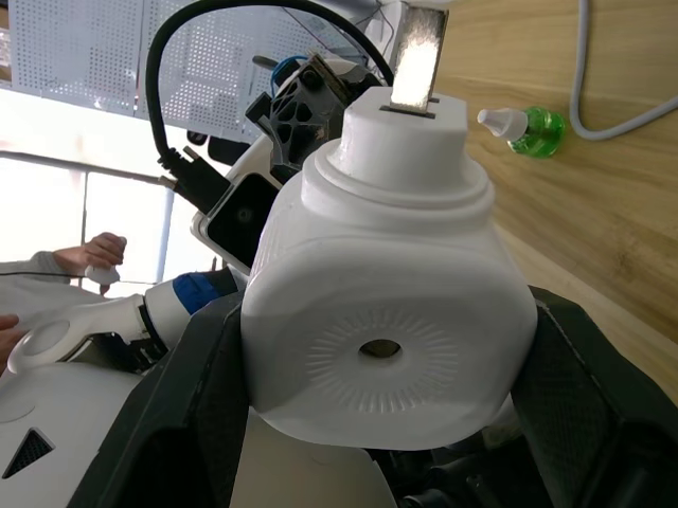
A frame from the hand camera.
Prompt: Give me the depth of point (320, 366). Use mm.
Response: 84 millimetres

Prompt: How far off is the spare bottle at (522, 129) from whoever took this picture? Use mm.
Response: 368 millimetres

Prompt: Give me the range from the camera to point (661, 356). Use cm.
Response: 27.9 centimetres

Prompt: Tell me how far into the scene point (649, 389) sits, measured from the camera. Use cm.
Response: 6.1 centimetres

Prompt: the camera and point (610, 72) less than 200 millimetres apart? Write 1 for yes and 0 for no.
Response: 0

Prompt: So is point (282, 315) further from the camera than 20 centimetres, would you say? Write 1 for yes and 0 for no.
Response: 0

